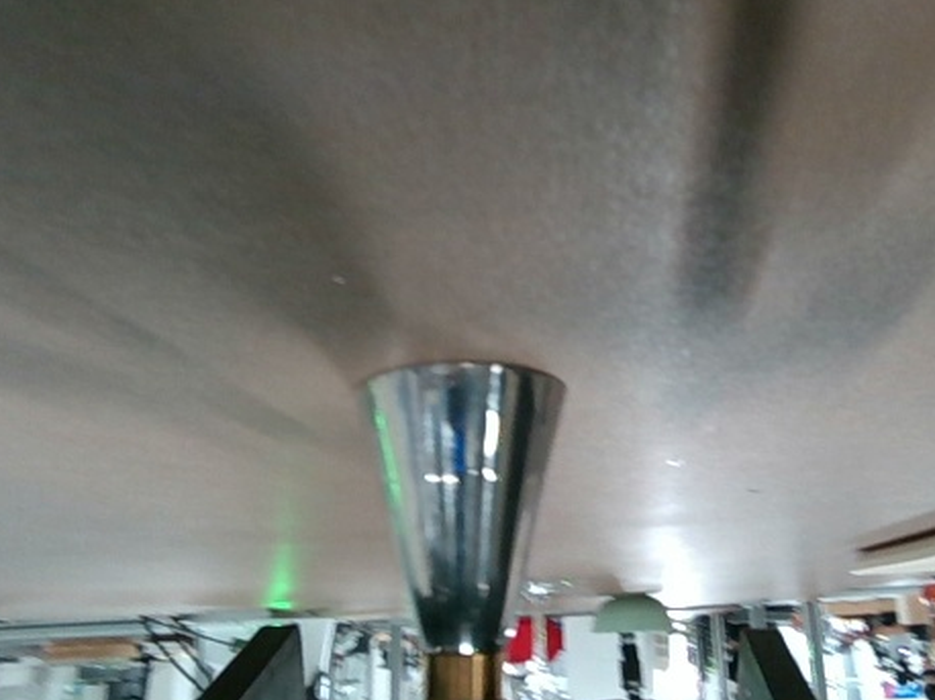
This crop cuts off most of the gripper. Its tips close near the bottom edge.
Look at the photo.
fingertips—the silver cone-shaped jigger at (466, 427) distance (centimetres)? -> 6.0
